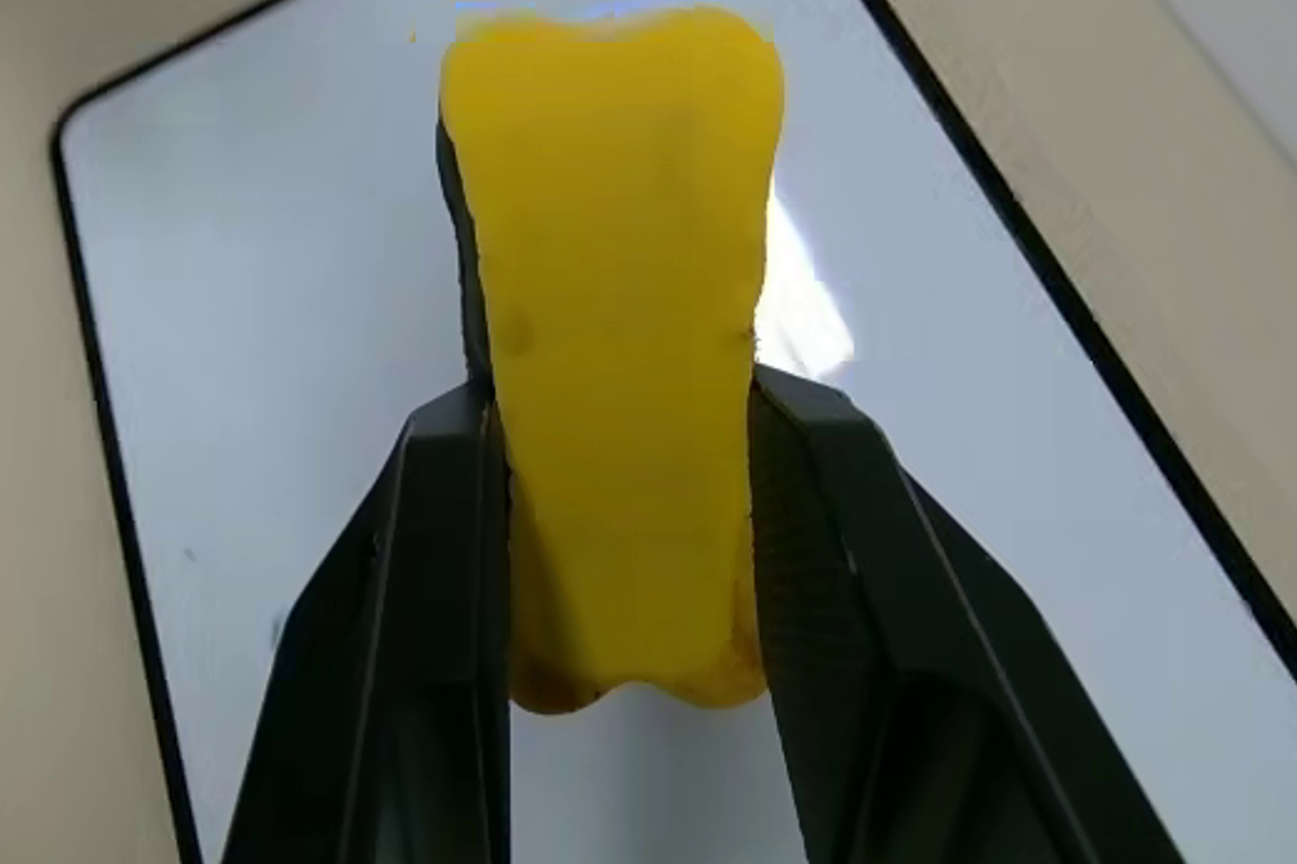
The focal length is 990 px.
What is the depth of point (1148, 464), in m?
0.159
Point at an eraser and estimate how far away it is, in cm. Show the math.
Location: (611, 324)
Endpoints: (608, 18), (626, 682)
Size in the image = sqrt((626 - 608)^2 + (682 - 18)^2) = 664 px
Actual size ≈ 6.0 cm
Distance = focal length * actual size / size in the image = 990 * 6.0 / 664 = 8.9 cm
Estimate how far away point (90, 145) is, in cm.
22.0
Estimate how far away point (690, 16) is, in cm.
9.0
